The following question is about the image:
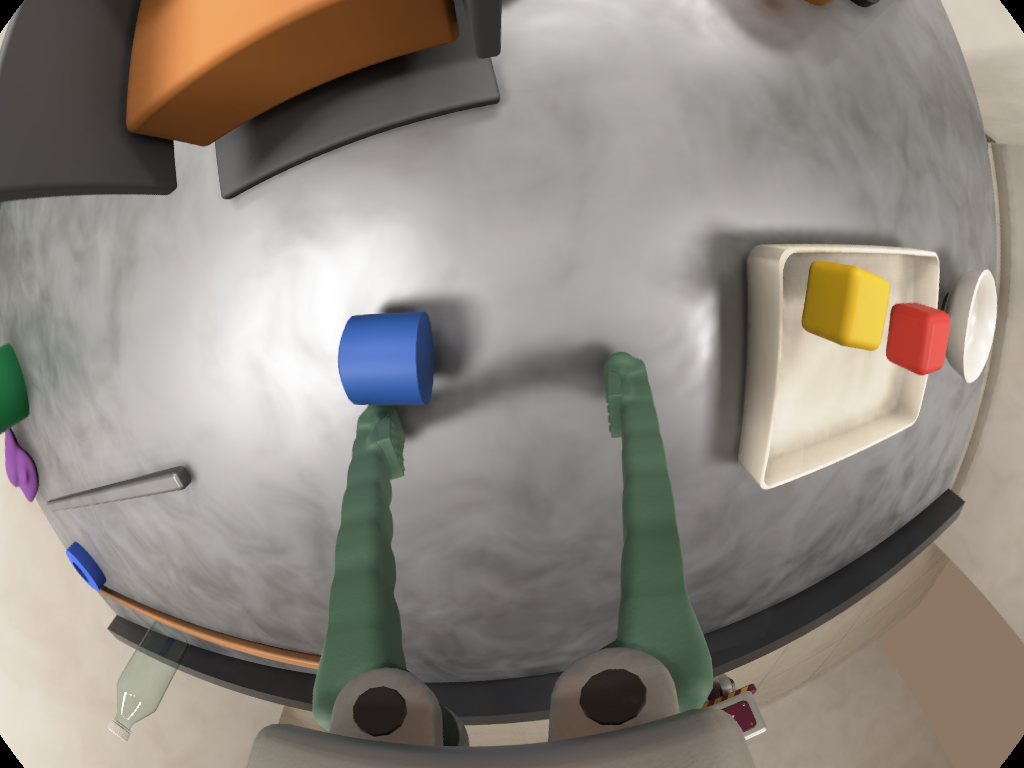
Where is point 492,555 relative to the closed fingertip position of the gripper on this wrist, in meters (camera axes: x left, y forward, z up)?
(0.007, 0.041, -0.098)

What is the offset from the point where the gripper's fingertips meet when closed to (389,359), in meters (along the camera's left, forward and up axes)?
(0.039, -0.044, 0.016)

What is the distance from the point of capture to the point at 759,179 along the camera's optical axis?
0.140 metres

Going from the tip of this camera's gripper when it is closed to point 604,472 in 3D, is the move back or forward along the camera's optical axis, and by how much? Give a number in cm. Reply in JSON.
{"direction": "forward", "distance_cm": 2.1}

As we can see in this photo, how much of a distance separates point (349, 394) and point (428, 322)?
4.5 cm

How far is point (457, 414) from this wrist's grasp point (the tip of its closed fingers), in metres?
0.023

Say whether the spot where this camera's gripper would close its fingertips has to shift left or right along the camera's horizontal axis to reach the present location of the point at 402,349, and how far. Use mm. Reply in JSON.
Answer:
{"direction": "left", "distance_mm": 34}

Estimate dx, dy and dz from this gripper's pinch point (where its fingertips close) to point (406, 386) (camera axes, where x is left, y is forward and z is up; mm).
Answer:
(33, -40, 6)

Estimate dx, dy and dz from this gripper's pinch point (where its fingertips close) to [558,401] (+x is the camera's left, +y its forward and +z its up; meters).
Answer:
(-0.028, 0.005, -0.001)

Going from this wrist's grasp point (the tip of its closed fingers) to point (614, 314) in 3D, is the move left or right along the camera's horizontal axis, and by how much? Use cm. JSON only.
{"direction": "right", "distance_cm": 5.2}

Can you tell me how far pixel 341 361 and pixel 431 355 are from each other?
0.141ft

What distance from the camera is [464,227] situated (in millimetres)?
149

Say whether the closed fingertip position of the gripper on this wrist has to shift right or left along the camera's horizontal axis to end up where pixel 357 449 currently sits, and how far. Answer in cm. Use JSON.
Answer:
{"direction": "left", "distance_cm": 5.4}

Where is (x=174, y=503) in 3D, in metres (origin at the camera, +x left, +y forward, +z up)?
(0.268, 0.200, -0.095)

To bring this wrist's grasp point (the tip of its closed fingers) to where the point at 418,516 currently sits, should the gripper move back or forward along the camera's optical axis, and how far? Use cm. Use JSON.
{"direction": "forward", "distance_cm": 2.8}

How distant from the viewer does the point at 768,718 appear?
100.03 inches

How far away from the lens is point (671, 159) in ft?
0.455

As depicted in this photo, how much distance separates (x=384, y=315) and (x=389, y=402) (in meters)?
0.034

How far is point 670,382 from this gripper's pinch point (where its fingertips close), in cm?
8.6

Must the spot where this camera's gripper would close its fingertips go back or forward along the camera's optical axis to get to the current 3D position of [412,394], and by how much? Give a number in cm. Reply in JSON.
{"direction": "back", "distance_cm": 3.7}
